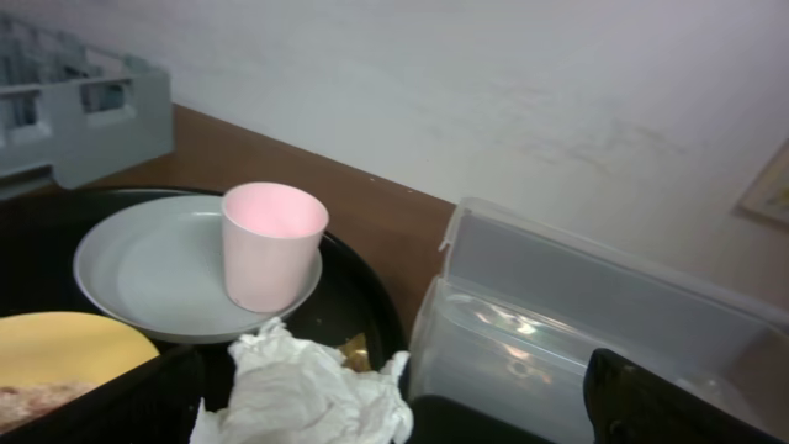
Query: What lateral offset do the fingertips have to make up to be aligned with the cup at (x=275, y=217)?
Result: I'd say 3.8 inches left.
Query: The plate at (x=149, y=273) is to the right of the end effector, true?
Result: no
Query: how far ahead of the gripper tips is the yellow bowl at (x=62, y=345) along its axis
Result: Around 3.8 inches forward.
Query: I'm trying to aim at the tissue at (x=305, y=401) — tell me the sideways and up/down shift.
Result: Move 1.9 inches left and 4.5 inches down to align with the tissue at (x=305, y=401).
